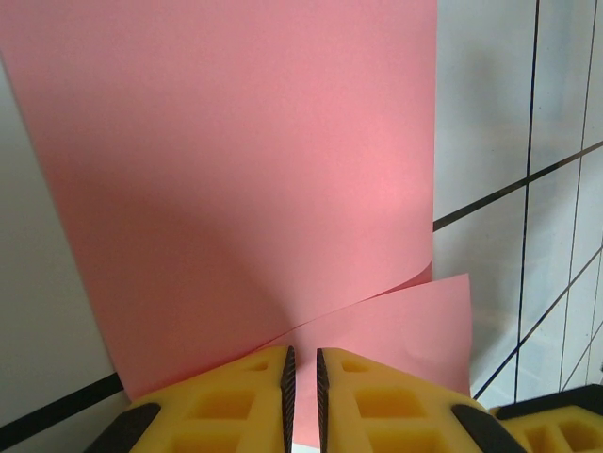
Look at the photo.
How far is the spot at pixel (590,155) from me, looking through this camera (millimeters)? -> It's 270 millimeters away.
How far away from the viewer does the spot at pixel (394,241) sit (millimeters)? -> Somewhere near 120 millimeters.
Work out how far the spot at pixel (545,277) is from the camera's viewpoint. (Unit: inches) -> About 9.3 inches.
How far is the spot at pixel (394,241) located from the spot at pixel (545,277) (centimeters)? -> Best guess: 17.5 centimeters.
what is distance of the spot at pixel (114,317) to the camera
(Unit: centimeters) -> About 6.6 centimeters.
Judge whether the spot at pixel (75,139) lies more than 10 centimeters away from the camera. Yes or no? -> no
